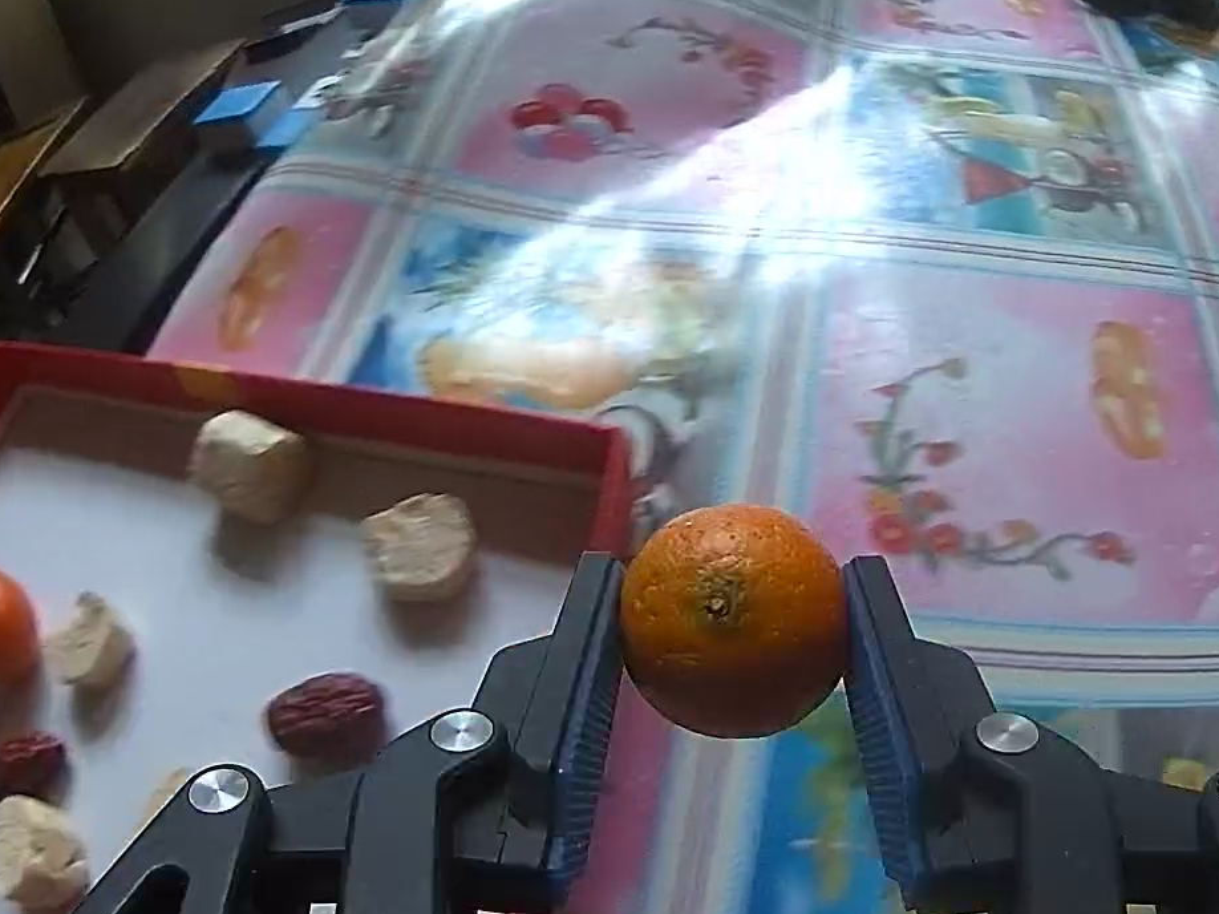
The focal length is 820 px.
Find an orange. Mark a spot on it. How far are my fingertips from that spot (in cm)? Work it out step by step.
Where the fingertips would meet: pixel (726, 601), depth: about 13.1 cm
Orange: pixel (734, 619), depth: about 10.0 cm
Forward = object depth - fingertip depth = 10.0 - 13.1 = -3.1 cm
Right of the fingertips: about 0.1 cm
Down from the fingertips: about -0.6 cm
Straight-line distance = sqrt(forward^2 + right^2 + down^2) = sqrt((-3.1)^2 + 0.1^2 + (-0.6)^2) = 3.2 cm
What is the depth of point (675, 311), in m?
0.26
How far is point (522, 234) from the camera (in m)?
0.28
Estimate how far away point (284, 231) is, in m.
0.27
